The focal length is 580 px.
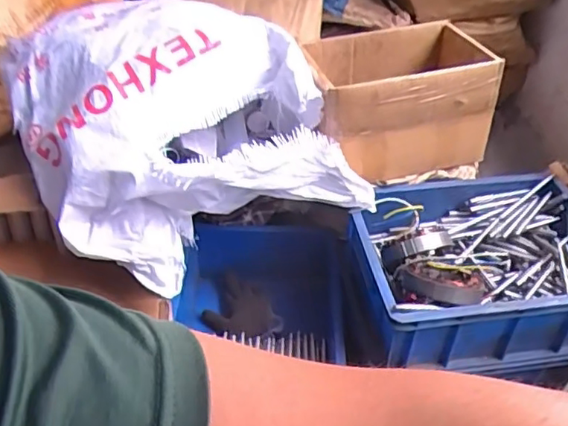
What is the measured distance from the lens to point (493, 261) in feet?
3.364

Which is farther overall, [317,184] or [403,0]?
[403,0]

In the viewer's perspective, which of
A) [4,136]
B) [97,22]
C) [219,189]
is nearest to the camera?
[219,189]

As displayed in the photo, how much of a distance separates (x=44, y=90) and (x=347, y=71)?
583 millimetres

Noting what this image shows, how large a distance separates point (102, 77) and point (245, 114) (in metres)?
0.278

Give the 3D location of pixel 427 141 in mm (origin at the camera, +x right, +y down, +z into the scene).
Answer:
(254, -126, 1034)

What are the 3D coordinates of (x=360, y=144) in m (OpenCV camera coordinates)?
(0.133, -0.119, 1.010)

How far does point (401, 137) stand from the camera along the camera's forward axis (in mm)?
1014

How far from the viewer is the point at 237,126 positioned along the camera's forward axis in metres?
1.133

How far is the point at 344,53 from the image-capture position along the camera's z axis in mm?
1110

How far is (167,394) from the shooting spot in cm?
21.1

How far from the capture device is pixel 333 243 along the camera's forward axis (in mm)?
1192

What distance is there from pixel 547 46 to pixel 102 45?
3.808 ft

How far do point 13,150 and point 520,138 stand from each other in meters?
1.422

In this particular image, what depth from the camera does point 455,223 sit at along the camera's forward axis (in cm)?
110.0

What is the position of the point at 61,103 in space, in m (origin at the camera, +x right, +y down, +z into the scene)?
(-0.393, -0.194, 1.021)

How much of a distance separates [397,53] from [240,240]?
0.481 metres

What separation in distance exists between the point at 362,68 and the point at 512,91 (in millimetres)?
791

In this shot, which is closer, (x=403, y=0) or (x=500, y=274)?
(x=500, y=274)

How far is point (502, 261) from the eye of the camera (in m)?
1.023

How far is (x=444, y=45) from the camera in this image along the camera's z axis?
1107 mm

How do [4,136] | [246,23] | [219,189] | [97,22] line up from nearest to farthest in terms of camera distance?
[219,189] < [246,23] < [97,22] < [4,136]

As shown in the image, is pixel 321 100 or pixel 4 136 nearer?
pixel 321 100
